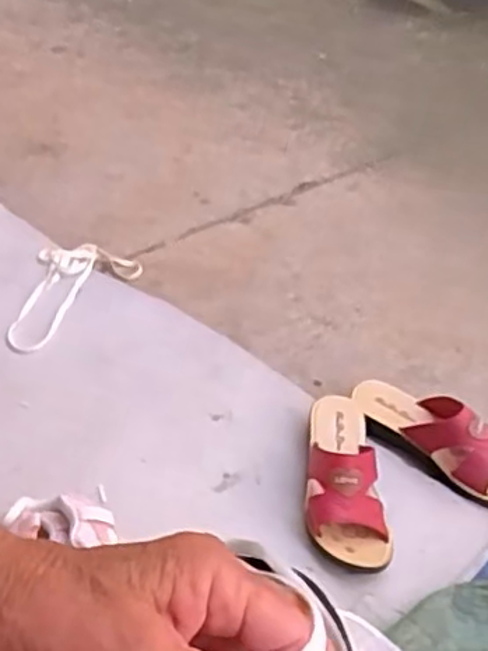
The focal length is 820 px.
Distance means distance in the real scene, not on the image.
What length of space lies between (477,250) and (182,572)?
3.744 feet

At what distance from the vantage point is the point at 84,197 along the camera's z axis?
1351mm

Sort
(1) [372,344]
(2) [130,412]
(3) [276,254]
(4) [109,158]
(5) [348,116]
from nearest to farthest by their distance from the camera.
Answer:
(2) [130,412]
(1) [372,344]
(3) [276,254]
(4) [109,158]
(5) [348,116]

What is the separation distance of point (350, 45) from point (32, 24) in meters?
0.678

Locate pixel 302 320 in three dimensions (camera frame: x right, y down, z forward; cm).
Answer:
(8.2, -0.5, 117.9)

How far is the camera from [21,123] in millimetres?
1480

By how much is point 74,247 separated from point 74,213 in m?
0.093

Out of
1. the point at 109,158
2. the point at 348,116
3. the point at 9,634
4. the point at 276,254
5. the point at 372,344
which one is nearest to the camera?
the point at 9,634

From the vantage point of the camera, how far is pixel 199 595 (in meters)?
0.251

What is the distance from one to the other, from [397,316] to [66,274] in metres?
0.480

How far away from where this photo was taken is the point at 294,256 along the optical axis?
4.160ft

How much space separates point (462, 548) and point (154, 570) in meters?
0.724

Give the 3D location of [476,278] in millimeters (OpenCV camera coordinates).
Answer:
(339, -66, 1253)

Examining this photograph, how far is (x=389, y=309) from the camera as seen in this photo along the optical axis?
3.924ft

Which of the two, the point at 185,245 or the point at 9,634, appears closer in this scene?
the point at 9,634

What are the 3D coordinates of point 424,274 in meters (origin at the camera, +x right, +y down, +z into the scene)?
(0.264, -0.072, 1.254)

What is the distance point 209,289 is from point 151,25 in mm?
839

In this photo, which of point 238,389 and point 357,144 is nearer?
point 238,389

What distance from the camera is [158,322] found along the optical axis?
1133mm

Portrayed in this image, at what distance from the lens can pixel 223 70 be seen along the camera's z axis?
5.466ft

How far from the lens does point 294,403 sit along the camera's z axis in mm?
1027

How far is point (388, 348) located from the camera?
1140 millimetres
